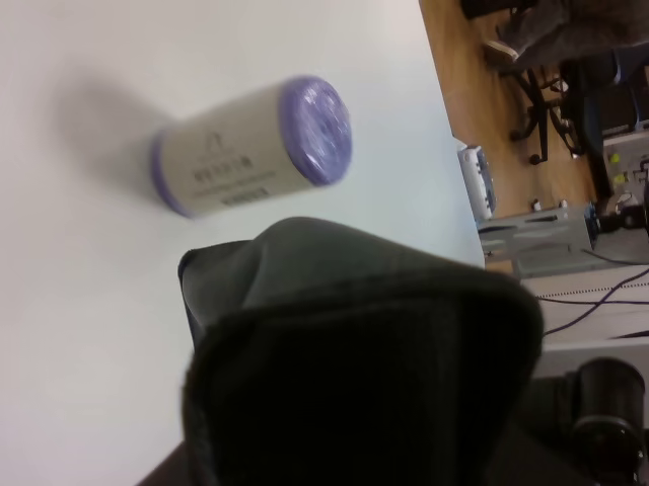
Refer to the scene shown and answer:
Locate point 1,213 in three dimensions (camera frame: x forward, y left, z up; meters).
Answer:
(0.273, 0.142, 0.014)

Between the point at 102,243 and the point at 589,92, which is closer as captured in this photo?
the point at 102,243

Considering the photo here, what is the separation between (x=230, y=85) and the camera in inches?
17.74

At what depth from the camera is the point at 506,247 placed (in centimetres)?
122.0

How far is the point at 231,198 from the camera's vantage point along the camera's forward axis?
0.356 metres

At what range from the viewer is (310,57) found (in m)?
0.568

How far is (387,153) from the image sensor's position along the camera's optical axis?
2.339ft

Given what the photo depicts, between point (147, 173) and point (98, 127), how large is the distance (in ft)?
0.134

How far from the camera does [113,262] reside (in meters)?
0.325

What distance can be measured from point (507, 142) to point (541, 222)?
2642mm

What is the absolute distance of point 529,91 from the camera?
12.961 ft

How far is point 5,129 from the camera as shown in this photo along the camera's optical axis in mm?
280

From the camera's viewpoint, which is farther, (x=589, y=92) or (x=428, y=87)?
(x=589, y=92)

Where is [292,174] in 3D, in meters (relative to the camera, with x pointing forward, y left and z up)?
(0.317, 0.018, 0.036)

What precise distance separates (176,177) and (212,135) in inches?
1.58

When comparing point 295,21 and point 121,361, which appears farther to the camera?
point 295,21

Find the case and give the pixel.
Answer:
(354, 366)

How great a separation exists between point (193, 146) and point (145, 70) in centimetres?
6.5
